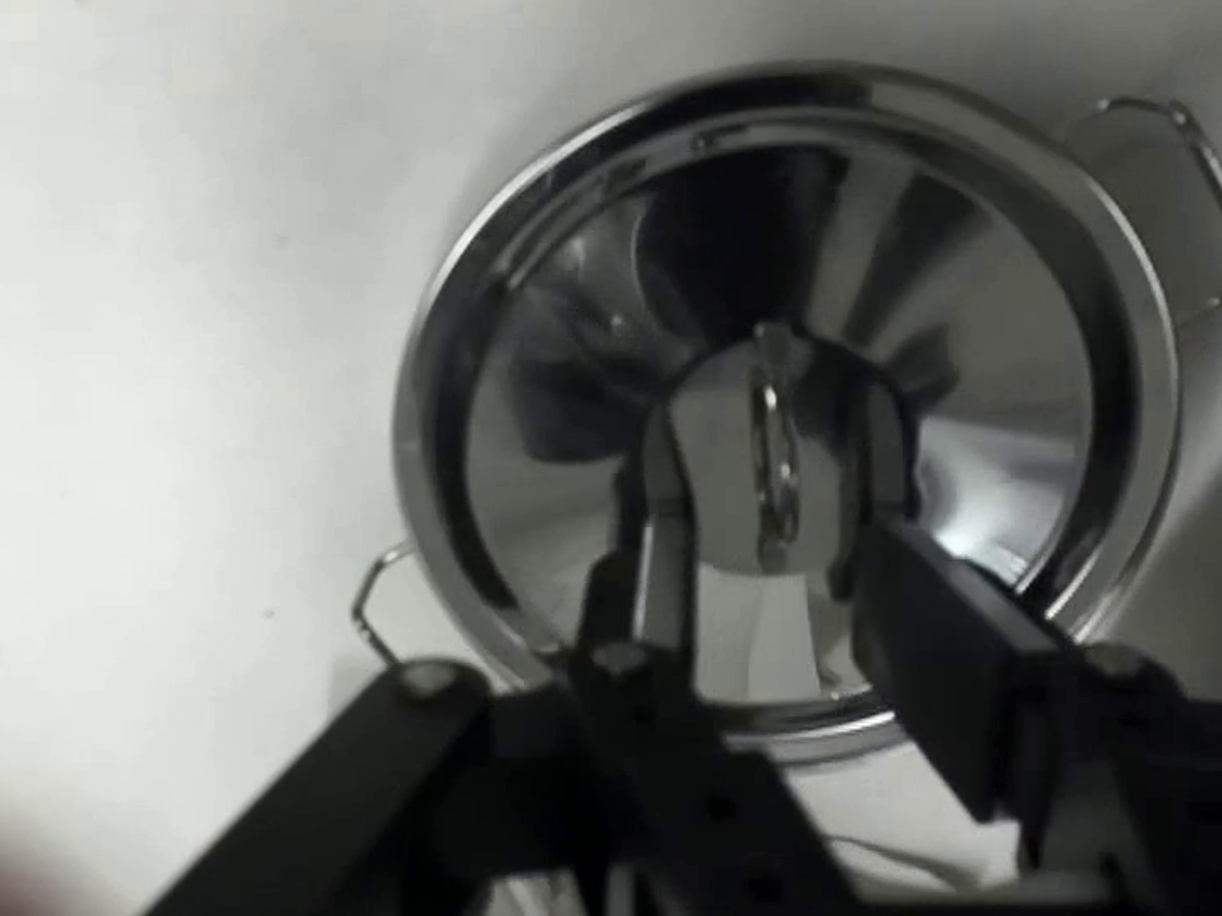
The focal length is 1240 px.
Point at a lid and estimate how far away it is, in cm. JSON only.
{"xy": [801, 237], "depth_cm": 17.5}
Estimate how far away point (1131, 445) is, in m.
0.18
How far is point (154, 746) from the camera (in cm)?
23.7
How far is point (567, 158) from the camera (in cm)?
17.4
